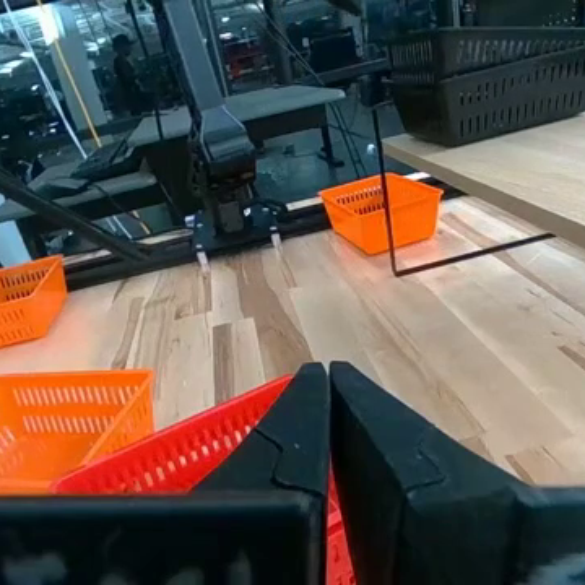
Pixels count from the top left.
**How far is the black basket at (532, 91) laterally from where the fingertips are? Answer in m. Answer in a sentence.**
In the left-right direction, the black basket at (532, 91) is displaced from the claw by 0.196 metres to the right.

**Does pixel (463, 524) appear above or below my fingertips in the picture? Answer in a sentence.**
Pixel (463, 524) appears below the fingertips in the picture.

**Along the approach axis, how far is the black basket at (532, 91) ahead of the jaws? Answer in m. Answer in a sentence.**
Ignoring sideways offset, the black basket at (532, 91) is ahead of the fingertips along the approach axis by 0.366 metres.

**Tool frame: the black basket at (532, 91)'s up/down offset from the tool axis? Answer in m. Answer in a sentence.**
The TCP, moving up or down in the tool frame to center on the black basket at (532, 91), needs to go 0.061 metres up.

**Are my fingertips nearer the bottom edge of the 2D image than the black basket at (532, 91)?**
Yes.

